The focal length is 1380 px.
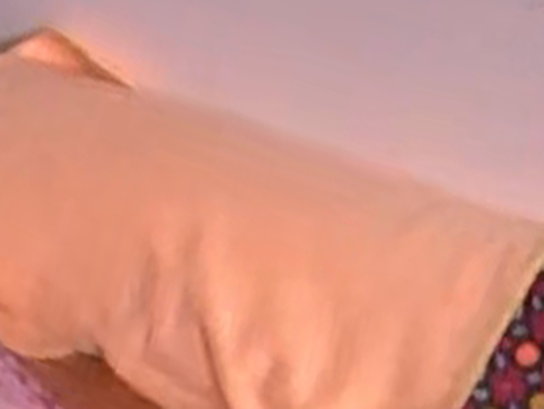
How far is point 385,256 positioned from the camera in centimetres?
56.6

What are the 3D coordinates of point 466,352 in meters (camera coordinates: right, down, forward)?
(0.074, 0.057, 0.530)

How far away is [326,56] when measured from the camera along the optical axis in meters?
0.656

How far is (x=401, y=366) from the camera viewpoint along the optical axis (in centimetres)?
53.5

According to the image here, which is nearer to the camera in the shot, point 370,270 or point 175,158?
point 370,270

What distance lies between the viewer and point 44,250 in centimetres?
61.9

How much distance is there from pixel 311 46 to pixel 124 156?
0.349 ft

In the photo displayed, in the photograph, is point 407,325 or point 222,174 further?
point 222,174

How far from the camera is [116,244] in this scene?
0.593 meters

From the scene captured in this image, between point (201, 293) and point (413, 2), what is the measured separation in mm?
145

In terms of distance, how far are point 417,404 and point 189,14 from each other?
0.983 ft

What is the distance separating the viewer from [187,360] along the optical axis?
0.580 metres

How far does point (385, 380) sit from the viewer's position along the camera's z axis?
53.5 cm

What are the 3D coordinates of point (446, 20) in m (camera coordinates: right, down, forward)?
(0.068, -0.071, 0.538)

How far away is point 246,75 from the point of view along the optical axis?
0.740 metres

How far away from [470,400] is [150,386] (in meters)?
0.146

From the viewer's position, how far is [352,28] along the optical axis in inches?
23.99

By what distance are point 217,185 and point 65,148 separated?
8.0 centimetres

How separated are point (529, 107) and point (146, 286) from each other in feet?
0.575

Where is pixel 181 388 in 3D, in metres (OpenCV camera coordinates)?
(-0.038, 0.078, 0.585)

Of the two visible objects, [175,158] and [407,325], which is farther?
[175,158]
